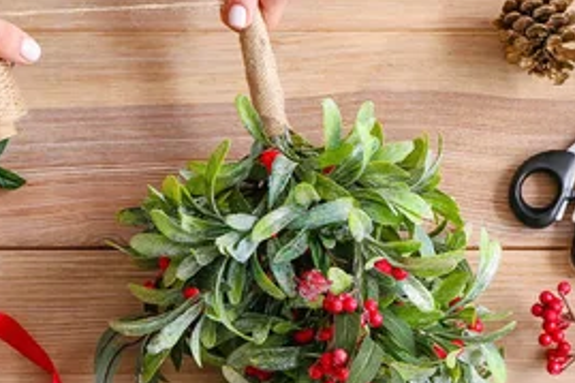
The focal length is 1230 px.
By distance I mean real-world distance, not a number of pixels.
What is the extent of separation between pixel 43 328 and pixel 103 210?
4.8 inches

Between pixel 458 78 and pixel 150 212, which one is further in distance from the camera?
pixel 458 78

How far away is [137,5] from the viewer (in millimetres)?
1163

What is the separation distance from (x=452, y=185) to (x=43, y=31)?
1.35 feet

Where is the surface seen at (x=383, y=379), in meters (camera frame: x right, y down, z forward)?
(0.08, 0.15, 1.00)

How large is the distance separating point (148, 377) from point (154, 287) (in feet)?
0.28

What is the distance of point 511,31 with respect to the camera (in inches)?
44.6

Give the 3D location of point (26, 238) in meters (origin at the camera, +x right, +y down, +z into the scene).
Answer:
(-0.24, 0.04, 1.14)

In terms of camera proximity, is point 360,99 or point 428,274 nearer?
point 428,274

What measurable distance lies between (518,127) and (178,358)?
1.27ft

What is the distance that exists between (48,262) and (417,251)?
1.16 ft

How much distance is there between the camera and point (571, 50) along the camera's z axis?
1.13 m

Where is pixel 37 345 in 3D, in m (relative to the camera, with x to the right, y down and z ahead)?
(-0.23, 0.14, 1.12)

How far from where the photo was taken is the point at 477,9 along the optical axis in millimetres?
1175

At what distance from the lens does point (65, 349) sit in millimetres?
1126

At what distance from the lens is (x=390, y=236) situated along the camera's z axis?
102 cm

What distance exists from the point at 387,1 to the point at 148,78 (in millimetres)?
238

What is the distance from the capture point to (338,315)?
3.13ft

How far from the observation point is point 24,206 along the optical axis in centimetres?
114

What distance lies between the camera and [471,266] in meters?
1.13
